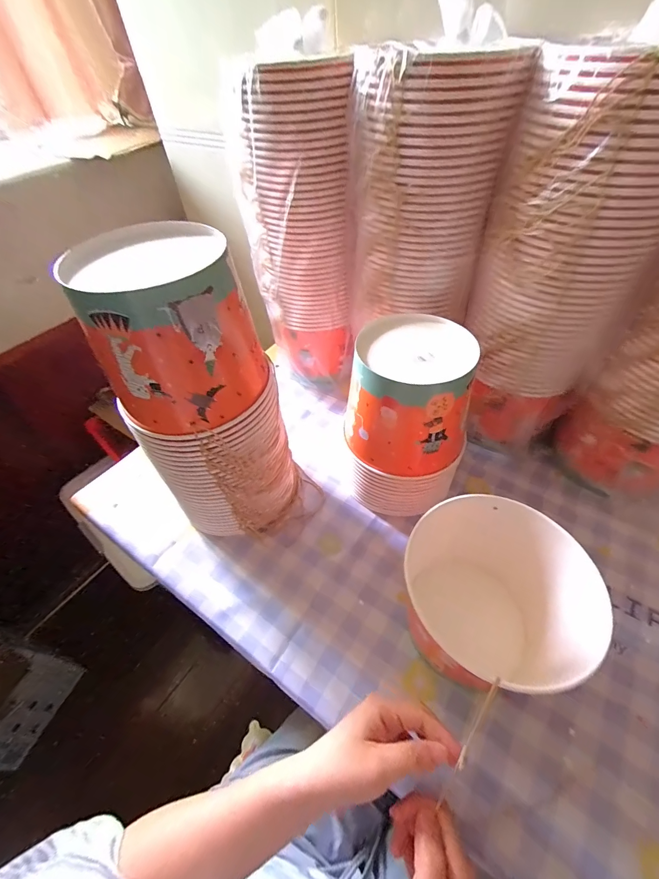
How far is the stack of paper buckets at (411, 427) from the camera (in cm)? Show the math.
Opposite edges: (423, 314), (389, 516)
Physical span ≈ 26.1 cm
Apparent span = √((423 - 389)² + (516 - 314)²) = 205 px
Focal length ≈ 360 px
Distance from the camera = focal length · physical span / apparent span = 360 · 26.1 / 205 = 45.8 cm
